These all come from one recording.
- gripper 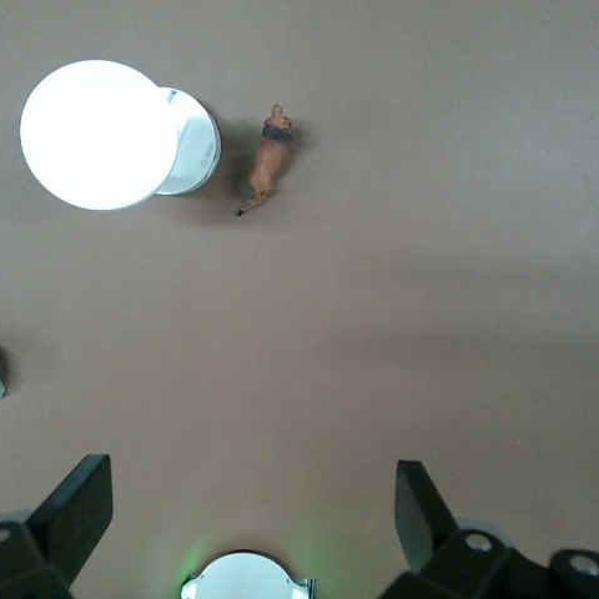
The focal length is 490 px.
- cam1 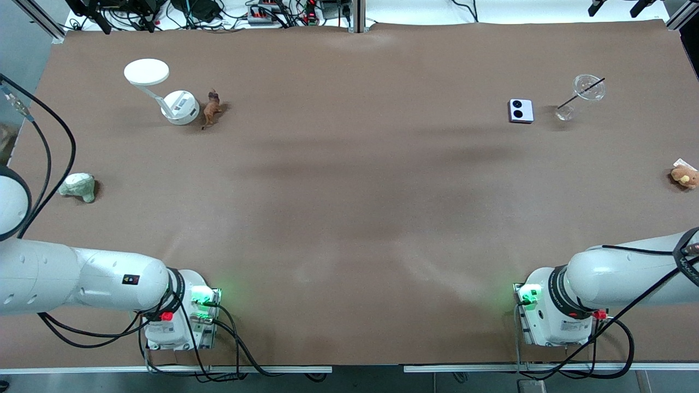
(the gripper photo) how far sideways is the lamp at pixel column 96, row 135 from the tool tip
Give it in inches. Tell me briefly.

5.2 inches to the left or so.

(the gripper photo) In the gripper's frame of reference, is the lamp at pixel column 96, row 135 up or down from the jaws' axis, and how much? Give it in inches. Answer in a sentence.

Offset is 6.8 inches up.

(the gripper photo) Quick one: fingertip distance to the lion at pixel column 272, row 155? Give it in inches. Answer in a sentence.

It's 16.7 inches.

